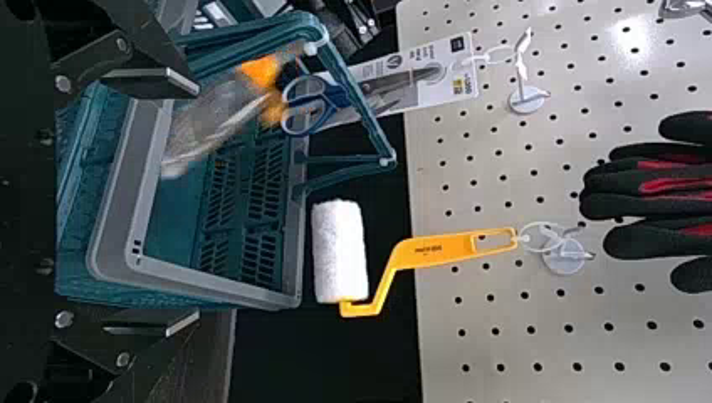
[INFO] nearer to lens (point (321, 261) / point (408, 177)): point (321, 261)
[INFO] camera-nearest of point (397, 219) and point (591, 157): point (591, 157)
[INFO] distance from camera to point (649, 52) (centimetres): 36.0
